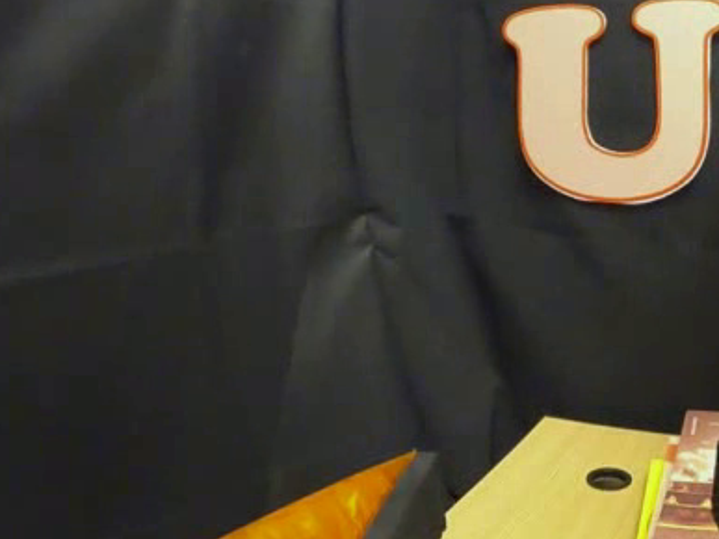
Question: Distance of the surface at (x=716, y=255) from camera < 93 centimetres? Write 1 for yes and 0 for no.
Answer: 1

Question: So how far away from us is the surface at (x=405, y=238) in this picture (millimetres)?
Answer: 909 millimetres.

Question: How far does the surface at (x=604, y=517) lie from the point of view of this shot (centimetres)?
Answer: 57.5 centimetres.

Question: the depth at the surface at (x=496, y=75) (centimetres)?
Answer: 79.7 centimetres.

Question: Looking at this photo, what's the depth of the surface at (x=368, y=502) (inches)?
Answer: 5.2 inches.

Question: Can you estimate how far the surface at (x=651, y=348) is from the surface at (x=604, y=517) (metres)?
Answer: 0.285 metres.

